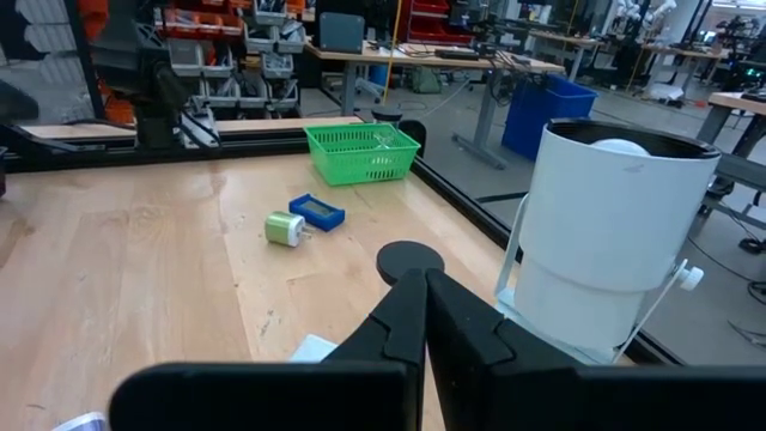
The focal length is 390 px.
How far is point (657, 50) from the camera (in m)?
4.54
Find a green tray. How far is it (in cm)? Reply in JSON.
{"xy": [363, 153], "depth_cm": 54.8}
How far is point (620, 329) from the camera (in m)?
0.28
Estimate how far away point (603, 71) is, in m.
5.01
